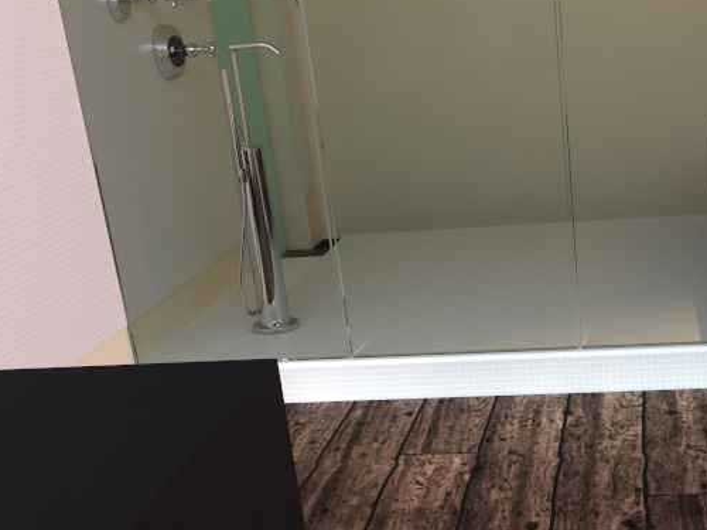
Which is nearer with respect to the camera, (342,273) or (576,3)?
(576,3)

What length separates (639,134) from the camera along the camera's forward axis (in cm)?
337

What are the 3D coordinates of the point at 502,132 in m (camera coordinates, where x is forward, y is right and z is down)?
(3.45, 0.41, -0.36)

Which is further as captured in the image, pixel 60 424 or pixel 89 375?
pixel 89 375

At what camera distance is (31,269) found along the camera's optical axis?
130 inches

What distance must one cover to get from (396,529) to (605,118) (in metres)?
1.28

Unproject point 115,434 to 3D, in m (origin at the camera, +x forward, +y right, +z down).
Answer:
(1.29, -0.24, 0.17)

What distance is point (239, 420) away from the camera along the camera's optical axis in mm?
1351

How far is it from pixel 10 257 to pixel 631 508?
5.37 feet

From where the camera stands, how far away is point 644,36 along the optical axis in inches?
130

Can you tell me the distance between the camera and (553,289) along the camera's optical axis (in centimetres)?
353

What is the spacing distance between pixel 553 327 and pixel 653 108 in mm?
671

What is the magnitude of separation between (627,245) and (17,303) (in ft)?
5.32

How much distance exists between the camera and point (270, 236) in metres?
3.67

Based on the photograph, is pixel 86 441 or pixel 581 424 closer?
pixel 86 441

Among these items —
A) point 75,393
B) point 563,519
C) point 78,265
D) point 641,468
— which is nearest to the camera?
point 75,393

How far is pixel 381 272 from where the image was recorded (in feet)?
11.9

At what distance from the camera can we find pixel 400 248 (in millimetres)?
3593

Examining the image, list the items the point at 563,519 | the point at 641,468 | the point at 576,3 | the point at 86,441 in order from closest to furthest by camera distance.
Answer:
the point at 86,441
the point at 563,519
the point at 641,468
the point at 576,3

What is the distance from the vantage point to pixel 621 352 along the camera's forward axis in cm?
352

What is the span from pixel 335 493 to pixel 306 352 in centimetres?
76

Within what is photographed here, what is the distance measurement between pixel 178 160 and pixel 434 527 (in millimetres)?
1413

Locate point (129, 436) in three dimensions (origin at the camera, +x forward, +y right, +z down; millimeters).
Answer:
(1283, -228, 175)
